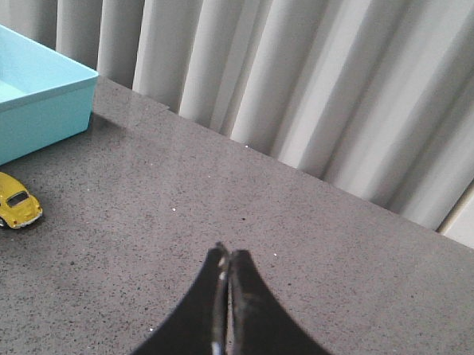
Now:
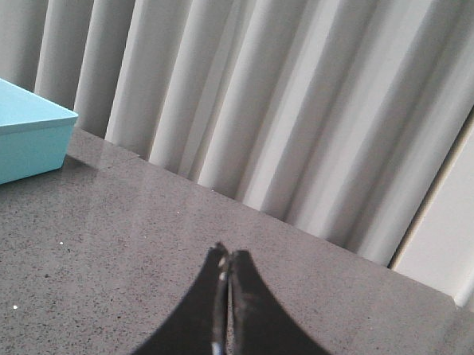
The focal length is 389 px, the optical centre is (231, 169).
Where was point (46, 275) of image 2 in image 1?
[72, 262]
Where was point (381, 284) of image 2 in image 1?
[429, 253]
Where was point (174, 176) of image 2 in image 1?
[206, 131]
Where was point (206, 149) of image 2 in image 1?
[239, 100]
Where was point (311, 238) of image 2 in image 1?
[353, 200]
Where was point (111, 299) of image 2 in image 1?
[138, 288]
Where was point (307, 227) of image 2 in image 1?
[349, 186]
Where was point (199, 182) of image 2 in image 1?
[232, 137]
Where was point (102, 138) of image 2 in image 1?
[129, 89]
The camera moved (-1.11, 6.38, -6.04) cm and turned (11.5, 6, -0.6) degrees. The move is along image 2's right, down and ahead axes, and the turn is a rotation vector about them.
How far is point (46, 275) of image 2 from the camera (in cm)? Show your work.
Match in image 1: (72, 262)
Lens distortion: small
Without the rotation = (72, 262) rotated by (-11.5, -6, 0.6) degrees = (6, 356)
Parallax in y = 356 - 275 = 81 px
Pixels from centre = 356 - 169 = 187 px
Depth = (focal length * move down - pixels from centre * move ahead) / parallax = (389 * 6.38 - 187 * (-6.04)) / 81 = (2481.82 - (-1129.48)) / 81 = 3611.3 / 81 = 44.6 cm
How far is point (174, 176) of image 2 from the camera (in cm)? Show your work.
Match in image 1: (206, 131)
Lens distortion: small
Without the rotation = (206, 131) rotated by (-11.5, -6, 0.6) degrees = (164, 209)
Parallax in y = 209 - 176 = 33 px
Pixels from centre = 209 - 169 = 40 px
Depth = (focal length * move down - pixels from centre * move ahead) / parallax = (389 * 6.38 - 40 * (-6.04)) / 33 = (2481.82 - (-241.6)) / 33 = 2723.42 / 33 = 82.5 cm
